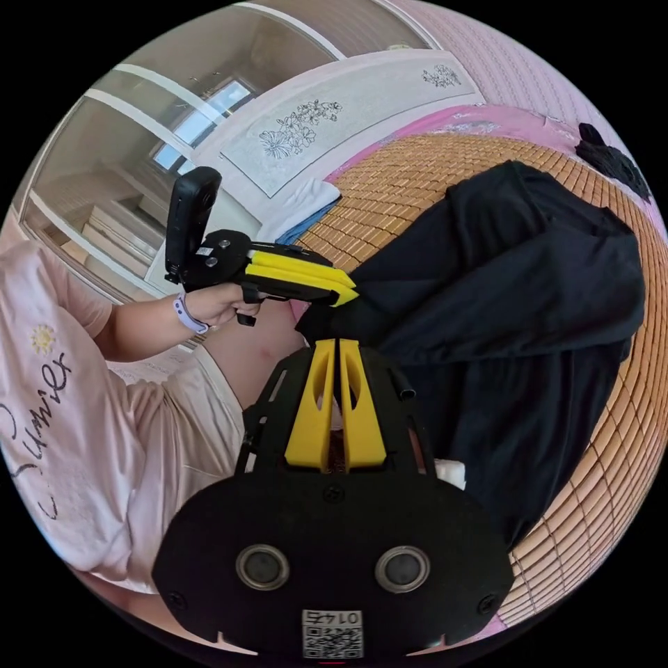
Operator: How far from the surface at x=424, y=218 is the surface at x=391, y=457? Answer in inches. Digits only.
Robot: 12
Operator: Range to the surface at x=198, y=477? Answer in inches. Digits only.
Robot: 7
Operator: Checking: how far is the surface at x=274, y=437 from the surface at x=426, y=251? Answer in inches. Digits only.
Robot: 10
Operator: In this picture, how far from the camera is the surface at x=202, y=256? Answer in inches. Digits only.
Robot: 6
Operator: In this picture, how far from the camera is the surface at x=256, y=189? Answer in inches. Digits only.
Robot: 24
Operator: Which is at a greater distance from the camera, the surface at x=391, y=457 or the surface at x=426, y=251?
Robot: surface at x=426, y=251
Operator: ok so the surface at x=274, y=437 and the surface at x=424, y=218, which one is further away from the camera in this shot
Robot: surface at x=424, y=218
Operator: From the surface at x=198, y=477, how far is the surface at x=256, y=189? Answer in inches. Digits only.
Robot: 36
